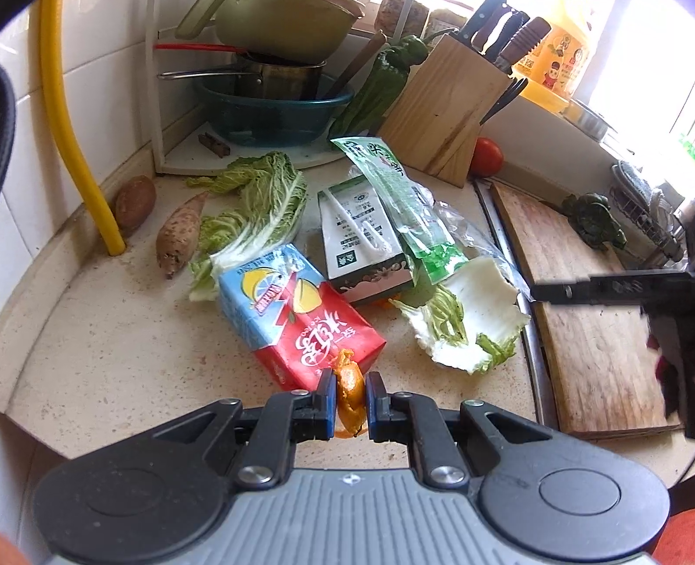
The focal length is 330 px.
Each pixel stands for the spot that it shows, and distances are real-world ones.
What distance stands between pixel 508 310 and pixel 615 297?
101 millimetres

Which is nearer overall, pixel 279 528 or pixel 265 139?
pixel 279 528

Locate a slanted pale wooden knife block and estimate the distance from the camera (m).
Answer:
(440, 112), 0.394 m

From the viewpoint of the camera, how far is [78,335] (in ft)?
0.623

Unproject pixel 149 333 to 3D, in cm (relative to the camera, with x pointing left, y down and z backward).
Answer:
(14.8, 3.6, -21.0)

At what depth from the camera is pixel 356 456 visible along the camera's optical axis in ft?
0.626

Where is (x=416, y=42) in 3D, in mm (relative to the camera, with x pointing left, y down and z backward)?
(-93, -331, -354)

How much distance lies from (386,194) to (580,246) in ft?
1.218

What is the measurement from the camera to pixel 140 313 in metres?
0.219

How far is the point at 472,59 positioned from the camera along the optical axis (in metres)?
0.327

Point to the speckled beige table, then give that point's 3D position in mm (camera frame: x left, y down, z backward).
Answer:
(107, 340), at (182, 41, -196)

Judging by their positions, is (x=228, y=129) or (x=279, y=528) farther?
(x=228, y=129)

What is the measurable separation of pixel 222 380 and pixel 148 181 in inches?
8.60

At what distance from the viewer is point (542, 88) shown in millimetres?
409

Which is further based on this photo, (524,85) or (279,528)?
(524,85)

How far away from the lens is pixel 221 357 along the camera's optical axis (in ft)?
0.703

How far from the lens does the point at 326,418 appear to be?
9.6 cm

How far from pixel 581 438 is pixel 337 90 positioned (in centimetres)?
50.6

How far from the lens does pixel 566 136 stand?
1.540 feet

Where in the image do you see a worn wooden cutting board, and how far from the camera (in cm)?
[584,322], 30.3 cm

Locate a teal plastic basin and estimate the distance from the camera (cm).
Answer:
(278, 114), 34.1 cm
